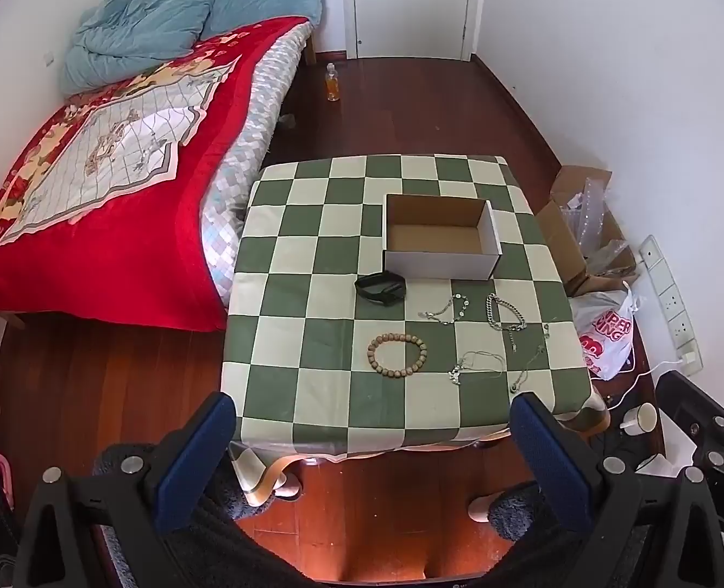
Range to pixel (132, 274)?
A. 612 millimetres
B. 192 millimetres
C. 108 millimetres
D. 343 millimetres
A.
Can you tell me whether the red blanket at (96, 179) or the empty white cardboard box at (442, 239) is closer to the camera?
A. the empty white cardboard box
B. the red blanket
A.
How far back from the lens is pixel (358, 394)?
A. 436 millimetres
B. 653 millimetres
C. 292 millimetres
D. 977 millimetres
A.
